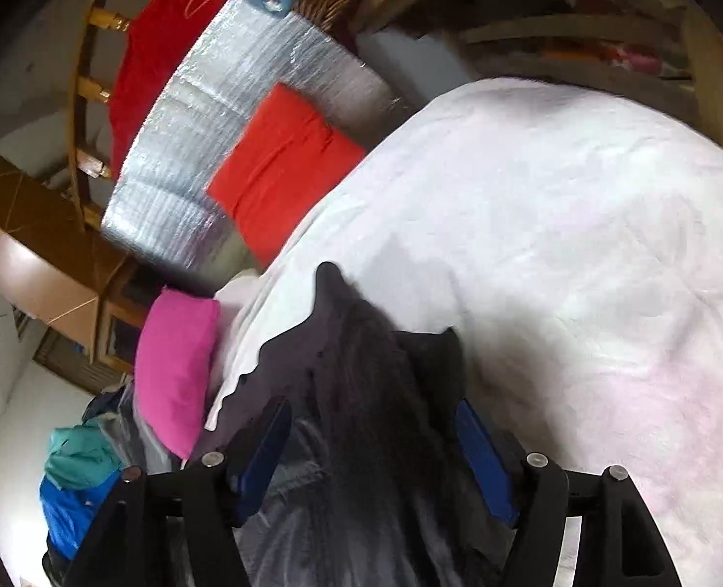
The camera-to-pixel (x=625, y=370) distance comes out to 9.7 cm.
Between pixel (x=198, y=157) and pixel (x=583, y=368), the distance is 100.5 cm.
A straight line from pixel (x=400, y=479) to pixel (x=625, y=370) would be 12.3 cm long.
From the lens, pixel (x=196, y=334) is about 51.9 cm away.
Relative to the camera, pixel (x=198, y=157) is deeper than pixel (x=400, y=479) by 63.9 cm.
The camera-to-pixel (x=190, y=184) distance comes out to 81.4 cm.
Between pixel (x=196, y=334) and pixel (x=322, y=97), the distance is 68.6 cm.
